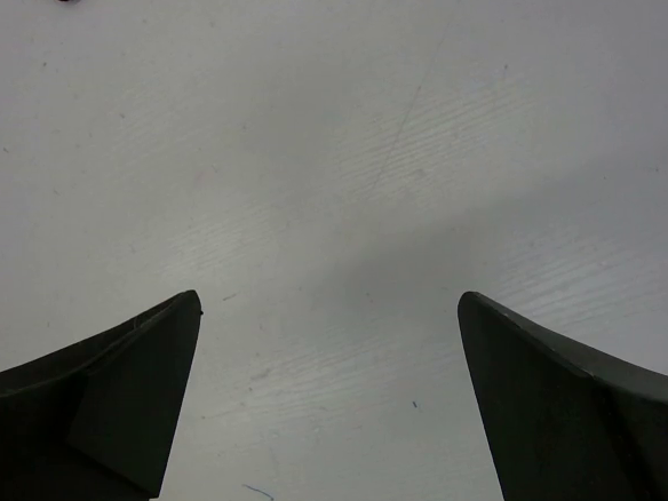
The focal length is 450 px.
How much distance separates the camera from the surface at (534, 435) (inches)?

3.8 in.

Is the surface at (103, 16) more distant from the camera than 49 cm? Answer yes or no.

No.

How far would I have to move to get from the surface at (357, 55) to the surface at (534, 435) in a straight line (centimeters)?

23.5 cm.

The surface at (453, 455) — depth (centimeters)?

28.6 cm.

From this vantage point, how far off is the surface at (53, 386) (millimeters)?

73 mm.

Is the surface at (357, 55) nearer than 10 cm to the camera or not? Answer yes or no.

No.

